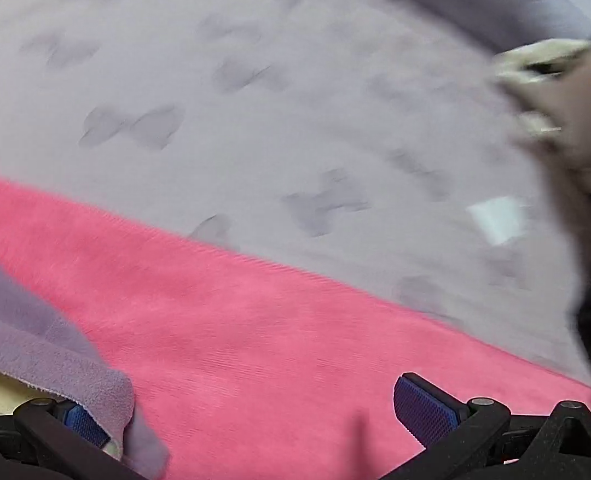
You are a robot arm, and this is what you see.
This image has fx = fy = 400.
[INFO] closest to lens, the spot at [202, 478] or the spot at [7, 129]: The spot at [202, 478].
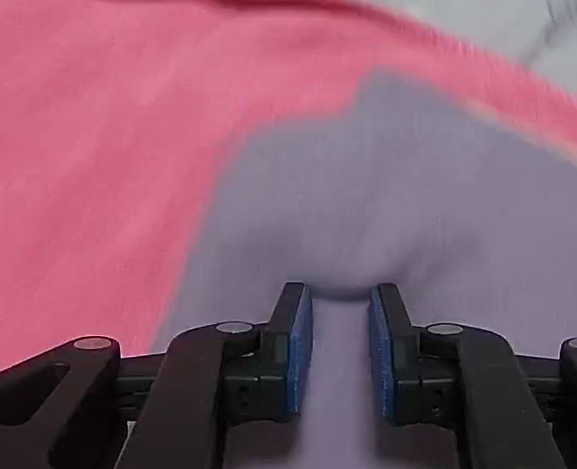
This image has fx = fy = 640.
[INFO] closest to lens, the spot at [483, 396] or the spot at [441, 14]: The spot at [483, 396].
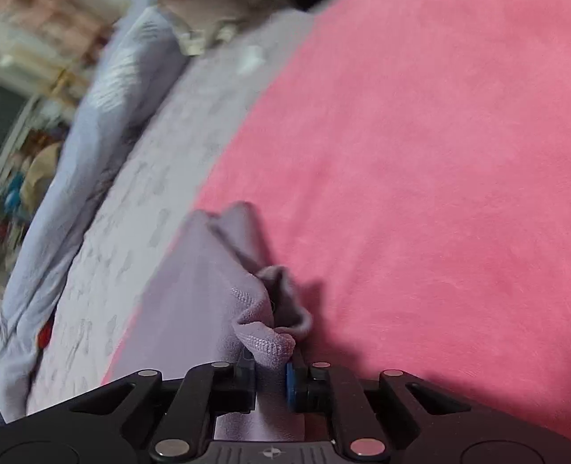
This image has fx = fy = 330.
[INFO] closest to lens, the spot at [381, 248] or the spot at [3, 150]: The spot at [381, 248].
